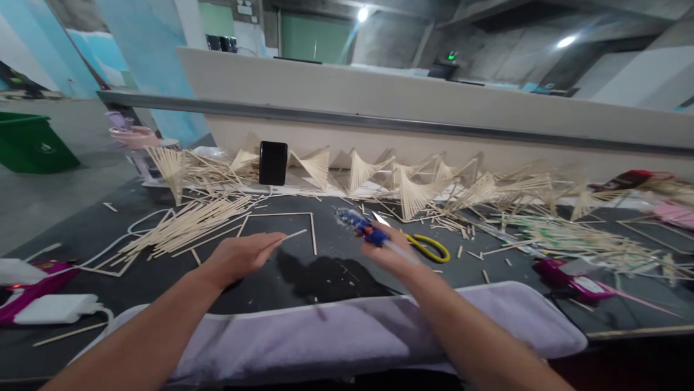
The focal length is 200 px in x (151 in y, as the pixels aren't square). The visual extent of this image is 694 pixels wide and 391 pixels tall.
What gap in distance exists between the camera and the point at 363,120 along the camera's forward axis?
2.023 ft

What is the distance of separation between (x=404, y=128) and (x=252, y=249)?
0.639 metres

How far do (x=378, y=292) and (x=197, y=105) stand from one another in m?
0.733

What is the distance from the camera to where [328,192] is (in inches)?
24.92

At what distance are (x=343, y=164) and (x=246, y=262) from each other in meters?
0.552

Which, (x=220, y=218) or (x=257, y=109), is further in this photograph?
(x=257, y=109)

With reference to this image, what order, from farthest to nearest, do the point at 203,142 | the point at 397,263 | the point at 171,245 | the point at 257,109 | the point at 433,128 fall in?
the point at 203,142, the point at 433,128, the point at 257,109, the point at 171,245, the point at 397,263

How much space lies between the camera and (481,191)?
64.1 cm

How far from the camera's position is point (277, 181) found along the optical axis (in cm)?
56.6

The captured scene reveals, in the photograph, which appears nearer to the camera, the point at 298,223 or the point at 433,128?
the point at 298,223

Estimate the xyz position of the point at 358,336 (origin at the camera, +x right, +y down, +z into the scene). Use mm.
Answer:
(15, 263, 272)

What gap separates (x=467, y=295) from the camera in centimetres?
38.4

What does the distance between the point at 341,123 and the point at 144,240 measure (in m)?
0.620

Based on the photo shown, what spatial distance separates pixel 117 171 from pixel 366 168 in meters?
2.323

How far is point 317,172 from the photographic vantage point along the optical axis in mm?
611

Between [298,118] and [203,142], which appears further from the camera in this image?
[203,142]

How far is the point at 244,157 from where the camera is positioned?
0.576m

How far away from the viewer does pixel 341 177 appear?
734 millimetres

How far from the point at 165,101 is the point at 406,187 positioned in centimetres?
70.9

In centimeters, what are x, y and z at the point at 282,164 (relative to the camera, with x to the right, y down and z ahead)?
(-19.2, -11.8, 55.6)

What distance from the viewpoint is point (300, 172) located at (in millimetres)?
716

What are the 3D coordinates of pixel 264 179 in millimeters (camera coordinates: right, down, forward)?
(-246, -64, 557)

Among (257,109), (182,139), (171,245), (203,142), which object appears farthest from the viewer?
(182,139)
